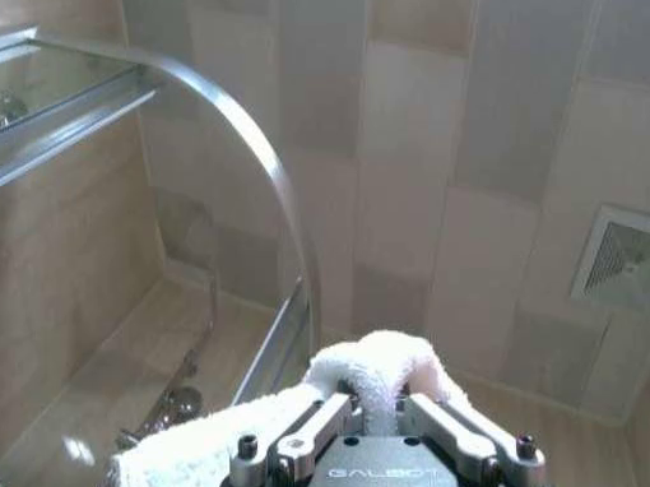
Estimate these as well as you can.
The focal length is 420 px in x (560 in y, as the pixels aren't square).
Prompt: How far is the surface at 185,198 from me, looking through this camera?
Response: 1.35 meters

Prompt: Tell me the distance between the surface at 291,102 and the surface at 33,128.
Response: 0.77 meters

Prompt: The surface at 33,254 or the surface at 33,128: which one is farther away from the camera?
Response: the surface at 33,254

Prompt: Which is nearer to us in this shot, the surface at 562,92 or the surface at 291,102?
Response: the surface at 562,92

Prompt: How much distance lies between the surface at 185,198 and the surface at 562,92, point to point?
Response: 1.15 meters

